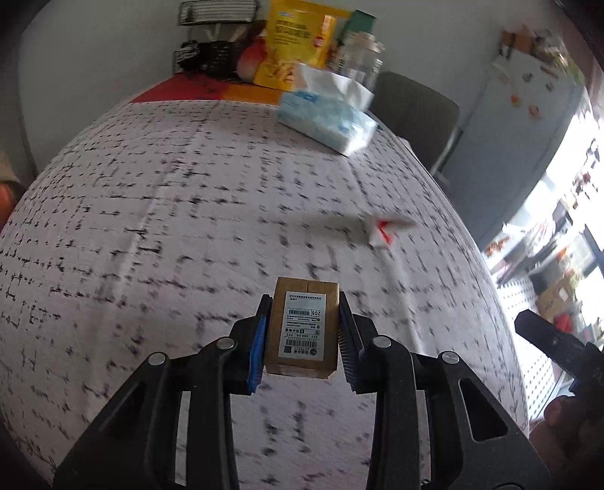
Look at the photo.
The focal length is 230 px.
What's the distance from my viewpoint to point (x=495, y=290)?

0.225 meters

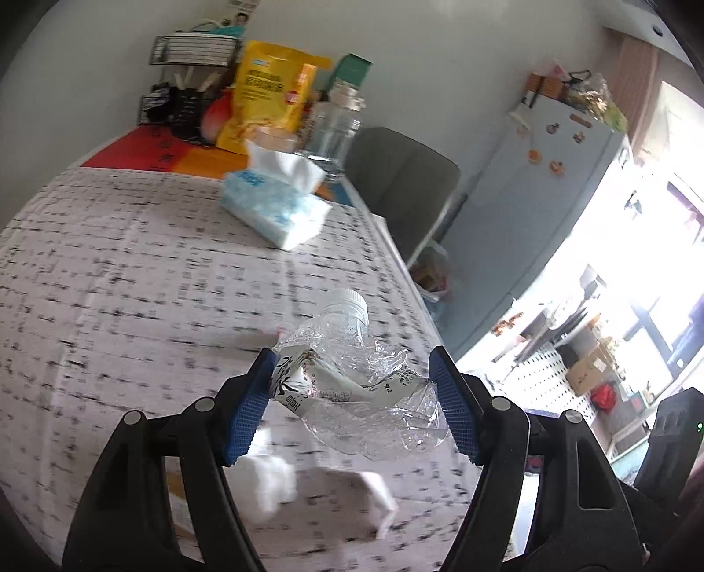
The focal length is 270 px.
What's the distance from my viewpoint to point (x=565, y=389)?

1.697 meters

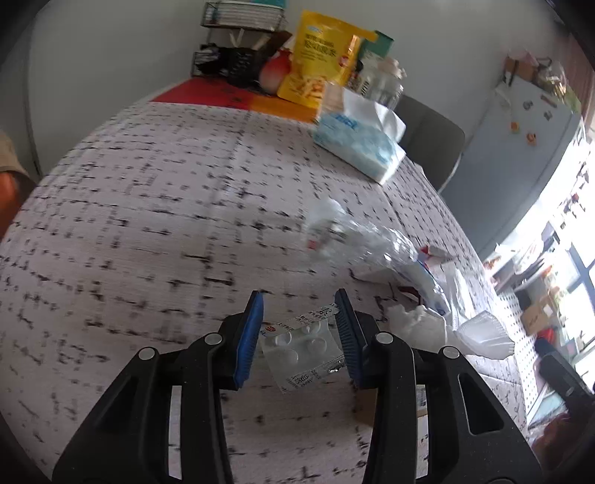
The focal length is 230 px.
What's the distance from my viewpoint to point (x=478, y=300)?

0.231 meters

